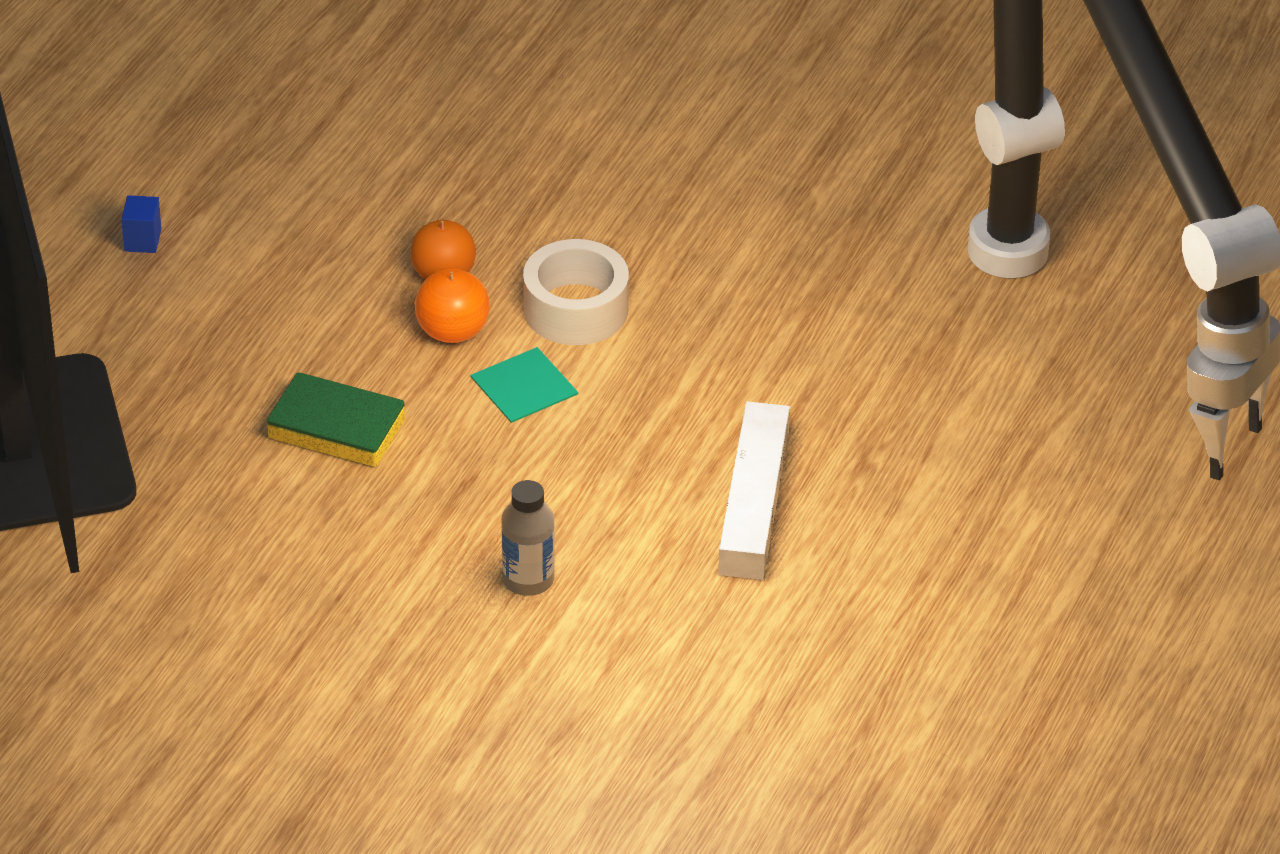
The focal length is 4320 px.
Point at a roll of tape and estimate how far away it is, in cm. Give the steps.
Location: (574, 313)
Opposite edges: (523, 292), (628, 292)
Size in pixels = 628 - 523 = 105 px
Actual size ≈ 10.4 cm
Distance from the camera = focal length · actual size / size in pixels = 4320 · 10.4 / 105 = 427.9 cm
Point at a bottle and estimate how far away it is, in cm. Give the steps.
Location: (527, 540)
Opposite edges: (502, 538), (553, 538)
Size in pixels = 553 - 502 = 51 px
Actual size ≈ 4.7 cm
Distance from the camera = focal length · actual size / size in pixels = 4320 · 4.7 / 51 = 398.1 cm
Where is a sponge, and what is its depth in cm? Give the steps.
Location: (336, 419)
Opposite edges: (277, 403), (394, 435)
Size in pixels = √((394 - 277)² + (435 - 403)²) = 121 px
Actual size ≈ 12.1 cm
Distance from the camera = focal length · actual size / size in pixels = 4320 · 12.1 / 121 = 432.0 cm
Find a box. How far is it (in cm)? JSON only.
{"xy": [754, 491], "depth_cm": 409.0}
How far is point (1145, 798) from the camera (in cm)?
386.6
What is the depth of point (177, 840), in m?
3.816
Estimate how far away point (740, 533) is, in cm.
405.0
